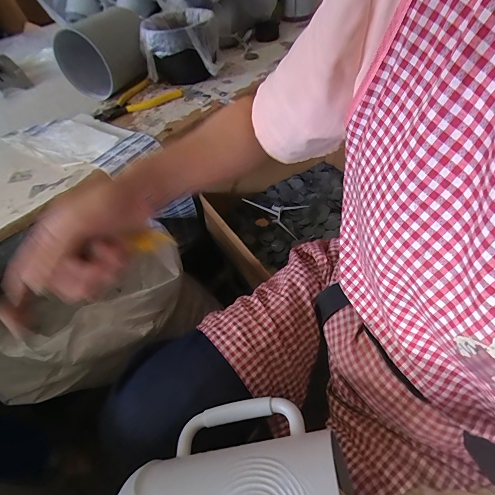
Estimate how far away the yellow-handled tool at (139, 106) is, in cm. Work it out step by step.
Edges: (94, 117), (181, 88)
Actual size across the line of sight: about 19.0 cm
Apparent size = sqrt((181 - 94)^2 + (117 - 88)^2) = 92 px
Focal length: about 320 px
Distance from the camera = focal length * actual size / apparent size = 320 * 19.0 / 92 = 66.1 cm
